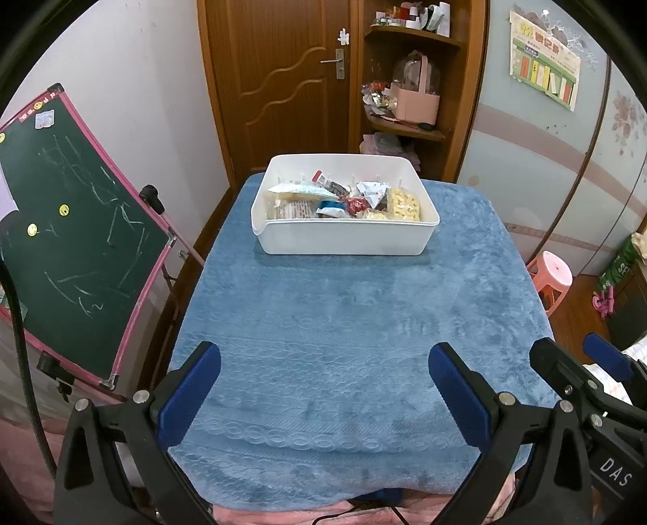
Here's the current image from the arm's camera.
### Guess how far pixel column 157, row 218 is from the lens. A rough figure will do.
62 cm

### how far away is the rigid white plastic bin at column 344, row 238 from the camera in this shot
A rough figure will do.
40 cm

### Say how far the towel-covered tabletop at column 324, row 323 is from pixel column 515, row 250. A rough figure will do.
46 cm

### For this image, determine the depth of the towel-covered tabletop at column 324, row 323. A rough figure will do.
35 cm

